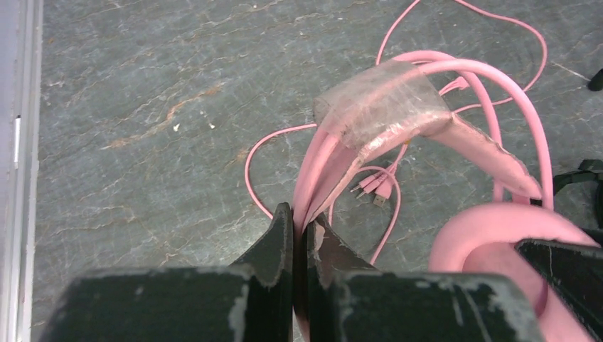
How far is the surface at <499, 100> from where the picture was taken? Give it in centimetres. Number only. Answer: 41
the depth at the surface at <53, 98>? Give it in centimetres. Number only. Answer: 41
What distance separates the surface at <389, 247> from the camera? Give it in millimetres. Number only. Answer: 372
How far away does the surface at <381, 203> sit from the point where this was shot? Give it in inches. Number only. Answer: 15
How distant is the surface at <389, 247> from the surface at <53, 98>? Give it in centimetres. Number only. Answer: 49
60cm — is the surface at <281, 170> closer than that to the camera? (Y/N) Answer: Y
